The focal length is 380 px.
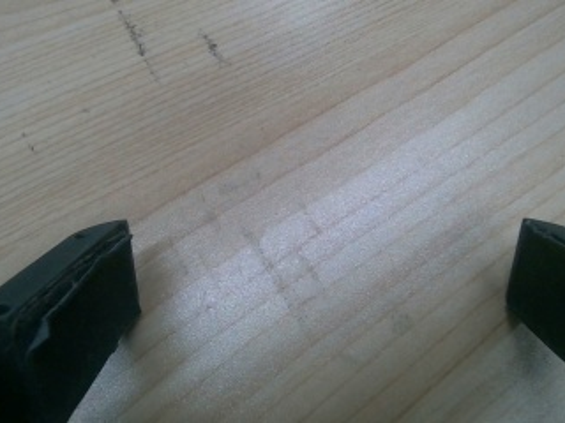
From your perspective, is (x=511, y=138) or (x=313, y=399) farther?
(x=511, y=138)

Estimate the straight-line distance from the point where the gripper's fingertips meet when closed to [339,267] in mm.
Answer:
15

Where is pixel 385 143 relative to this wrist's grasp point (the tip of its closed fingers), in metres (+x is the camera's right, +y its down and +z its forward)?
(0.022, -0.028, 0.001)

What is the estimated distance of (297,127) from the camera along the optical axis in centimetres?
11.6

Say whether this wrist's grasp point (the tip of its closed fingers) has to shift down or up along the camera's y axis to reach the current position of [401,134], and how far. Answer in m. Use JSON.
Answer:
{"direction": "up", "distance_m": 0.031}

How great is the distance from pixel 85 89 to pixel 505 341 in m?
0.141

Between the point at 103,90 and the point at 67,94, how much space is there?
1.1cm

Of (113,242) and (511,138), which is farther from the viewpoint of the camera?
(511,138)

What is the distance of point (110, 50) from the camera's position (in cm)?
12.7

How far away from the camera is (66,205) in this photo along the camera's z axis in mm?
107

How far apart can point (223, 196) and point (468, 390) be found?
0.079 metres

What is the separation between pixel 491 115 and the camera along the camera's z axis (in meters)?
0.118

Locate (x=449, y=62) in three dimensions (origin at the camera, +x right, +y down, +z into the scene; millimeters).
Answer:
(55, -49, 125)

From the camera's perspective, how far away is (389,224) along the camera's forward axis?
10.6 centimetres

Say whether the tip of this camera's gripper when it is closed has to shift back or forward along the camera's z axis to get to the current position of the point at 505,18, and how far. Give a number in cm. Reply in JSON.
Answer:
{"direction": "forward", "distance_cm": 1.9}

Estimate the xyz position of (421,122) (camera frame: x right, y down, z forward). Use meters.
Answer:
(0.042, -0.027, 0.117)

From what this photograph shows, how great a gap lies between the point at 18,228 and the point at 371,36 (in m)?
0.124

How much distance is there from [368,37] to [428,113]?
3.4 centimetres

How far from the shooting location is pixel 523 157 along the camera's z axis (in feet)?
0.370

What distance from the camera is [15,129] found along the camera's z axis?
0.116 meters

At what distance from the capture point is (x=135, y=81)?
0.123m

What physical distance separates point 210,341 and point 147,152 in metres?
0.058

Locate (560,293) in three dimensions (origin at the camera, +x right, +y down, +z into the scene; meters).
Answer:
(0.051, 0.015, 0.069)

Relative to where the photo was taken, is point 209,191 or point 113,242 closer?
point 113,242

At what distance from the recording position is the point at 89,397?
9.0cm
